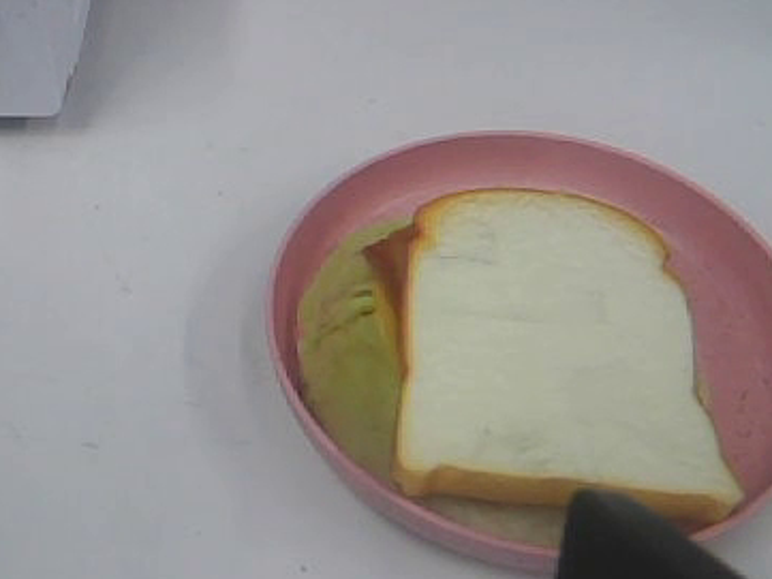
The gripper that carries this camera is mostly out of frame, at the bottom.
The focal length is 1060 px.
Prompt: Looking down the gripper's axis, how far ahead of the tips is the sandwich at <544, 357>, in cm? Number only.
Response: 24.0

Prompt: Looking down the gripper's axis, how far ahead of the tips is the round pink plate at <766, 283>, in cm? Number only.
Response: 30.0

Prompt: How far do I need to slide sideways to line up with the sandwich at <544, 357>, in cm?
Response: right by 10.8

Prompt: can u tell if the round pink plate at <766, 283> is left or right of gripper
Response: right

